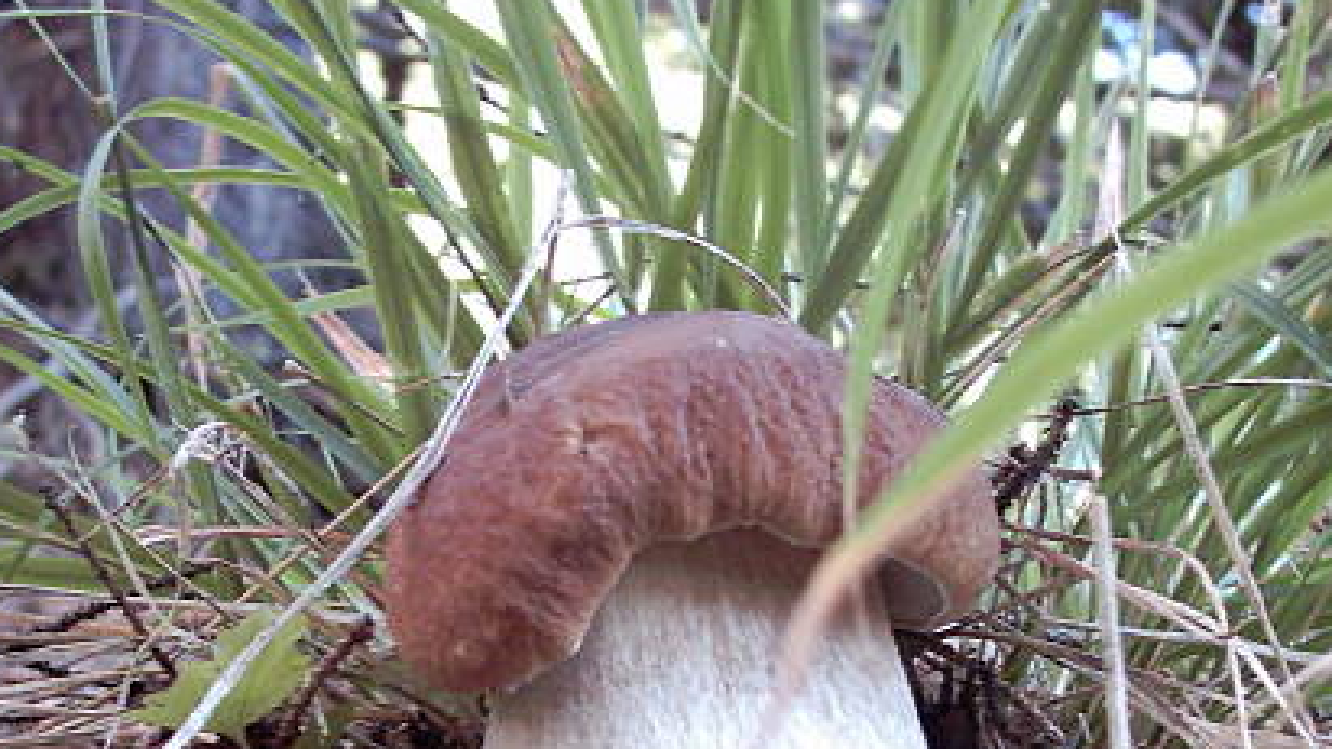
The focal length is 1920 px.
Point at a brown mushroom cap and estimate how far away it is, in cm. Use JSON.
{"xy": [653, 481], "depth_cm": 28.0}
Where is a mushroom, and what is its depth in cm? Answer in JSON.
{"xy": [672, 656], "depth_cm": 30.5}
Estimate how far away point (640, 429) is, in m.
0.279
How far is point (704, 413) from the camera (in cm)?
28.2
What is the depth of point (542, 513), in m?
0.278
